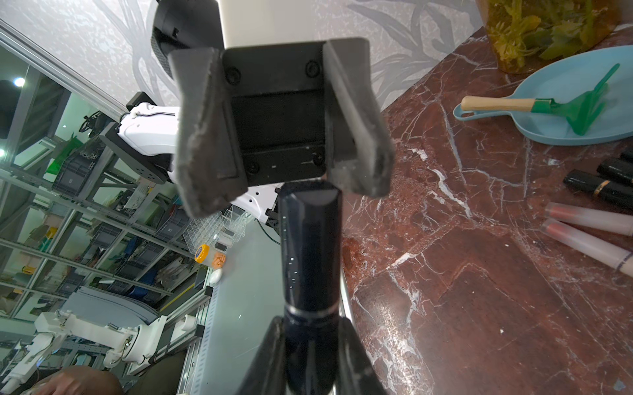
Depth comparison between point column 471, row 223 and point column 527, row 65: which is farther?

point column 527, row 65

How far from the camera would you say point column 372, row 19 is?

548 millimeters

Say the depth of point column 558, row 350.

218 millimeters

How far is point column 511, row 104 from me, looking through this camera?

329 millimeters

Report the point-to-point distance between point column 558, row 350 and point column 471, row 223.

150 millimeters

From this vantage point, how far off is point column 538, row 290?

248 millimeters

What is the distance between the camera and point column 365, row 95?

73 millimeters

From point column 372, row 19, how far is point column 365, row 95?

624 millimeters

